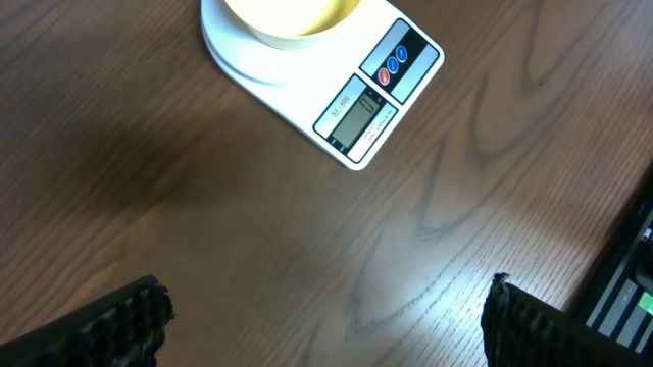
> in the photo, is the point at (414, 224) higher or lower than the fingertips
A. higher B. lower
A. higher
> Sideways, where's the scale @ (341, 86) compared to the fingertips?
right by 1.1 centimeters
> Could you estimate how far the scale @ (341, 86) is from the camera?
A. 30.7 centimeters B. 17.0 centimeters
A. 30.7 centimeters
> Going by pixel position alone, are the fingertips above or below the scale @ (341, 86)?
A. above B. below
B. below
